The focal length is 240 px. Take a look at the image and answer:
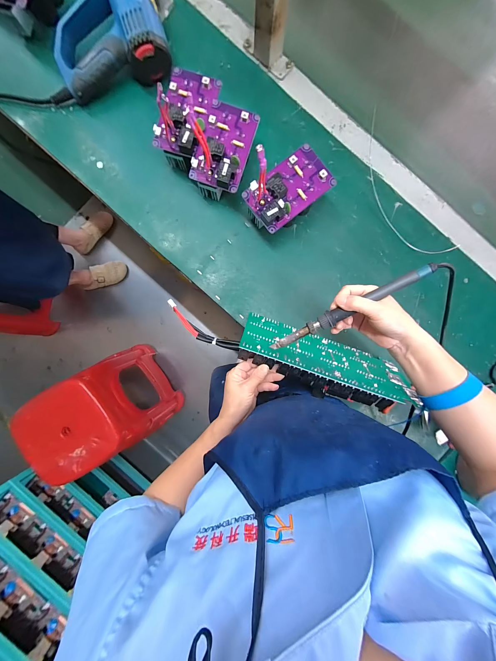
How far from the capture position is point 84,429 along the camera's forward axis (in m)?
0.718

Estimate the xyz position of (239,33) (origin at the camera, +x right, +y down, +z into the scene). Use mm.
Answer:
(-17, -569, 453)

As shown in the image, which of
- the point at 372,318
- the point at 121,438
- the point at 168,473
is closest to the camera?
the point at 372,318

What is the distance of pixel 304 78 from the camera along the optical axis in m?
0.452

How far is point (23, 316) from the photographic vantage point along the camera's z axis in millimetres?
971

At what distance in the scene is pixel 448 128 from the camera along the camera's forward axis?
0.490 meters

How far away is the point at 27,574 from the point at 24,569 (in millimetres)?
15

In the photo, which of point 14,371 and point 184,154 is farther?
point 14,371

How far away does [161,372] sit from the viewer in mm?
1077

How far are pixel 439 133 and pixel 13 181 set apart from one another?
1.656 meters

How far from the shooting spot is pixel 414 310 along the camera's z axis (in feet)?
1.497

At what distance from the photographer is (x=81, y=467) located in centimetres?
71.3

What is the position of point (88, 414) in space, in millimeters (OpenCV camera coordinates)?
(-479, 254, 711)

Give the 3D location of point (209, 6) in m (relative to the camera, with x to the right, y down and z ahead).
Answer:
(-0.073, -0.621, 0.452)

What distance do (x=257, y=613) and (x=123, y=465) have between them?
1091 millimetres

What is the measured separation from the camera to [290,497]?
18.4cm

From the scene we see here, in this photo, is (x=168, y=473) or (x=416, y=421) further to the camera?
(x=416, y=421)

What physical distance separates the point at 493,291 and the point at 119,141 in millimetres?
777

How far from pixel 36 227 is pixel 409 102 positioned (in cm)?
115.1

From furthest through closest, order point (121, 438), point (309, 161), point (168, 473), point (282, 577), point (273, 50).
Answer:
point (121, 438) > point (273, 50) > point (309, 161) > point (168, 473) > point (282, 577)

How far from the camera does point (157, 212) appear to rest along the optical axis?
454 millimetres

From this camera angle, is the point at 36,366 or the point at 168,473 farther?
the point at 36,366

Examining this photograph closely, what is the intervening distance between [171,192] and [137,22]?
0.241 metres
